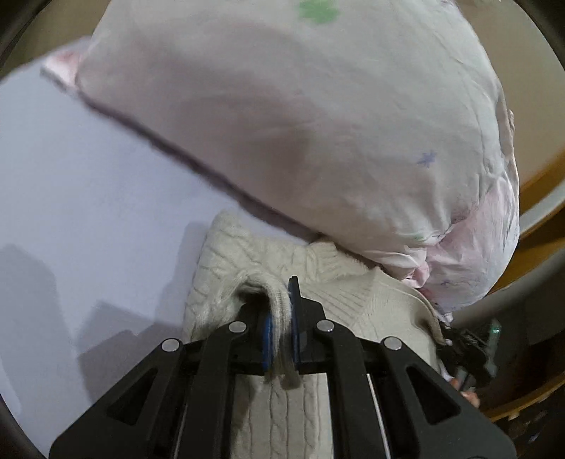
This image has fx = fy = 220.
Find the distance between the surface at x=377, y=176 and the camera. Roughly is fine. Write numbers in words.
Seventeen centimetres.
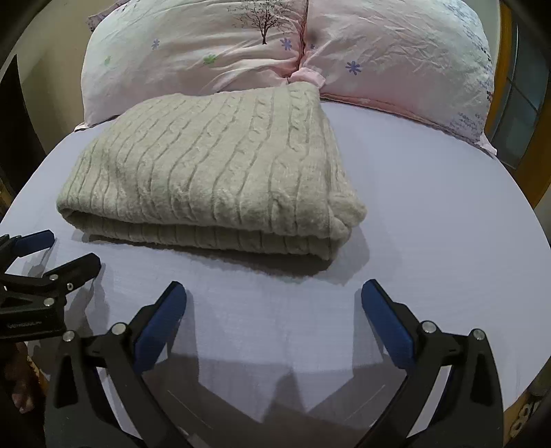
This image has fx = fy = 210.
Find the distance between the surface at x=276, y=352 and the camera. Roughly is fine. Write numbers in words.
Nine centimetres.
